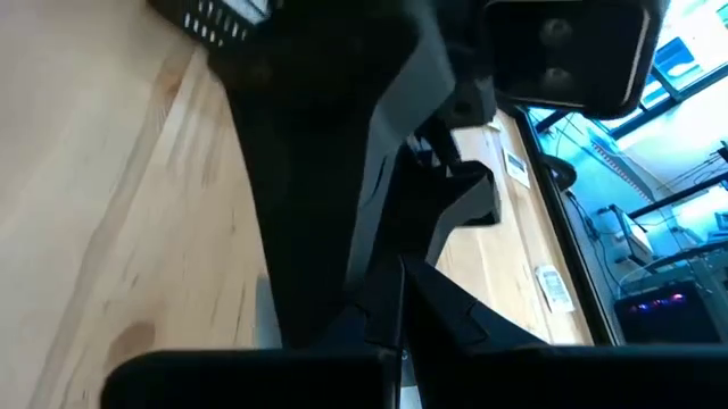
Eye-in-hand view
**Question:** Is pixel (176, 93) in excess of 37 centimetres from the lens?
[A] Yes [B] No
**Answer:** B

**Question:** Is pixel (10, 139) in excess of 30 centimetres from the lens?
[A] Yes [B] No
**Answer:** B

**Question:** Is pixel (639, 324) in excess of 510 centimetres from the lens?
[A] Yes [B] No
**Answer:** B

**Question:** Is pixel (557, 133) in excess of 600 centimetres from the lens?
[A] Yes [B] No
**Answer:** B

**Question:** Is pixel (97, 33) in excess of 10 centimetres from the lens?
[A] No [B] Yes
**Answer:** B

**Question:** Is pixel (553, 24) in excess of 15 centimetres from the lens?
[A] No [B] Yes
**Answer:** A

